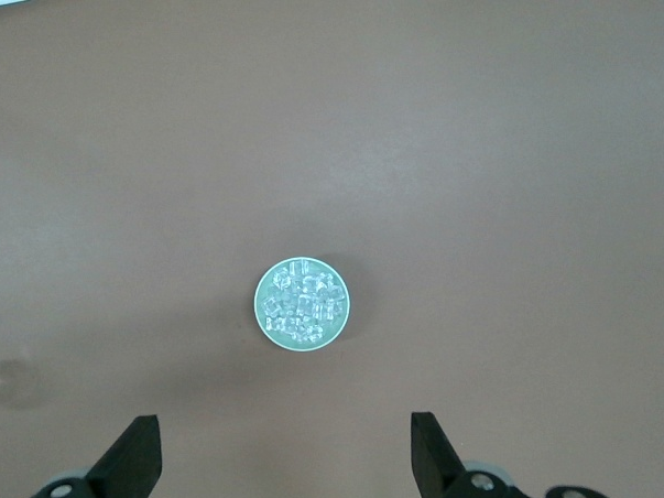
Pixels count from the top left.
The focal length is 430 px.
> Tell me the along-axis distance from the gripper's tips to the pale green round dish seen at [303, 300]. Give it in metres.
The pale green round dish seen at [303, 300]: 0.446 metres.
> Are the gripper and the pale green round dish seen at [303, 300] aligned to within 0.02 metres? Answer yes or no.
No.
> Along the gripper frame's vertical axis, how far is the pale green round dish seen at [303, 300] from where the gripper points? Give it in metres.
The TCP, moving up or down in the tool frame to center on the pale green round dish seen at [303, 300], needs to go 0.041 metres down.
